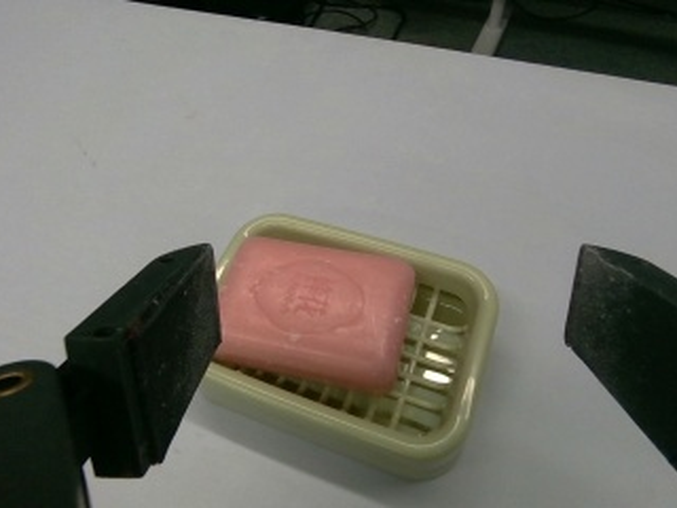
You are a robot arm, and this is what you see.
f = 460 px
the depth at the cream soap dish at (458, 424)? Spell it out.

six inches

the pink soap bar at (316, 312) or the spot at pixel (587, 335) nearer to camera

the spot at pixel (587, 335)

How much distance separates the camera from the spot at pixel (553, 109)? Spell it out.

twelve inches

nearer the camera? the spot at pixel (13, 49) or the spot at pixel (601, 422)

the spot at pixel (601, 422)

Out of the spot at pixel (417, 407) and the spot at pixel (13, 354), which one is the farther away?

the spot at pixel (13, 354)

